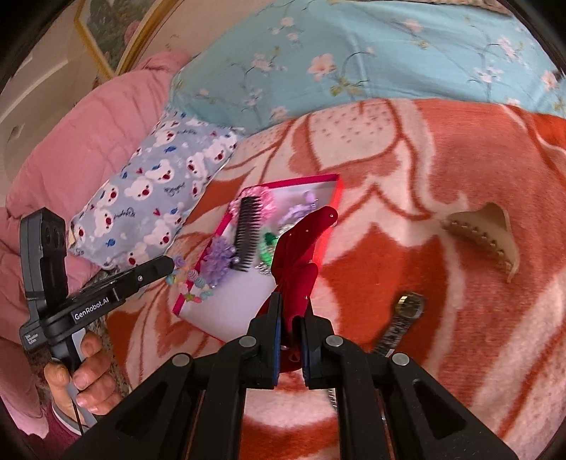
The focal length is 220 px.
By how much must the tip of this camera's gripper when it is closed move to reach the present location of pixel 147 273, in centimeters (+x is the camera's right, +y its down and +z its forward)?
(-13.0, -0.8, 3.9)

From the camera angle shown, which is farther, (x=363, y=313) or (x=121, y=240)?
(x=121, y=240)

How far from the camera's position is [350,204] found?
32.4cm

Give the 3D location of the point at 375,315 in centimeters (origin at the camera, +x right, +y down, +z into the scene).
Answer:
(9.7, 8.1, 21.8)

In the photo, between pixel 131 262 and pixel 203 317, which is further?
pixel 131 262

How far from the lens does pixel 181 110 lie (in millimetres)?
579

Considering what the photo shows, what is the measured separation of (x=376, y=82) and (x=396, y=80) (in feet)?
0.145

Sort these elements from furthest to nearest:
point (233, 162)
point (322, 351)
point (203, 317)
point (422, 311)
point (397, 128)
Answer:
1. point (233, 162)
2. point (397, 128)
3. point (203, 317)
4. point (422, 311)
5. point (322, 351)

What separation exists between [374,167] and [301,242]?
27.3 cm

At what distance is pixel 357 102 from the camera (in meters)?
0.375

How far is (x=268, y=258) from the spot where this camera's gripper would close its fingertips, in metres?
0.168

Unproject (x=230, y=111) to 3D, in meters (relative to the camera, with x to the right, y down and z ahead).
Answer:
(-0.169, -0.389, 0.547)

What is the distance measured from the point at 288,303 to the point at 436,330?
174 mm

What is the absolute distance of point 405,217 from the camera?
275mm

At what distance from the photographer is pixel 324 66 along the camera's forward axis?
1.153ft

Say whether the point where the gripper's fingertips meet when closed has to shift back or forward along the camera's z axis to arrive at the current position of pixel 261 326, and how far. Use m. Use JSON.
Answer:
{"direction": "back", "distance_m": 0.043}

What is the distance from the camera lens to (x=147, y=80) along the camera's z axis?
0.488 metres

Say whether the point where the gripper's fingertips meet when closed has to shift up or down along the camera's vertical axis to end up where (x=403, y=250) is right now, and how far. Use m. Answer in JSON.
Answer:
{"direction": "up", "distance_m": 0.026}

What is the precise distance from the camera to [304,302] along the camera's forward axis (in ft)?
0.329

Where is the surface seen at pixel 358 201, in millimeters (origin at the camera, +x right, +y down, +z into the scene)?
(110, -63, 322)

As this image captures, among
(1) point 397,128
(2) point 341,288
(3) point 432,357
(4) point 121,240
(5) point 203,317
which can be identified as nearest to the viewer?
(3) point 432,357

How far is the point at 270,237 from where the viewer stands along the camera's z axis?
0.302 meters

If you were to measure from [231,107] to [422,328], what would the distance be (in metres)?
0.673

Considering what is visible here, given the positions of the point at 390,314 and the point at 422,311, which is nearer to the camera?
the point at 422,311

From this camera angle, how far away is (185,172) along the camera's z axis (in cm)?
50.2

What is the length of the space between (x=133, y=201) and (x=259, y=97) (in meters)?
0.412

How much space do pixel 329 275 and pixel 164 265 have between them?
0.190 metres
